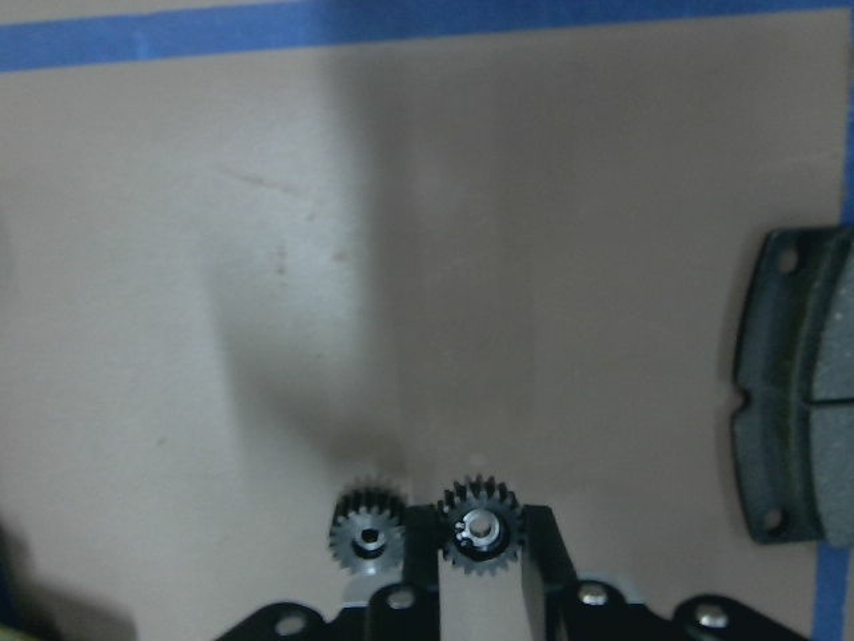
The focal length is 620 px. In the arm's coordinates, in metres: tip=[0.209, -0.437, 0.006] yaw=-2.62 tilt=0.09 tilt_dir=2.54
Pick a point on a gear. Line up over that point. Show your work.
Gear: pixel (482, 513)
Where the gripper would land: (478, 545)
Error right in the picture ≈ 0.000 m
Error up in the picture ≈ 0.014 m
Picture right, in the arm's axes = (cos(yaw), sin(yaw)) = (cos(-2.62), sin(-2.62)) = (-0.867, -0.498)
Picture up, in the arm's axes = (-sin(yaw), cos(yaw)) = (0.498, -0.867)
Move = error right × picture right + error up × picture up = 0.000 × (-0.867, -0.498) + 0.014 × (0.498, -0.867) = (0.007, -0.012) m
New position = tip + move = (0.209, -0.437) + (0.007, -0.012) = (0.216, -0.449) m
Length of the move = √(0.007² + (-0.012)²) = 0.014 m
Lined up already (within 0.02 m)? 0.014 < 0.02, so yes
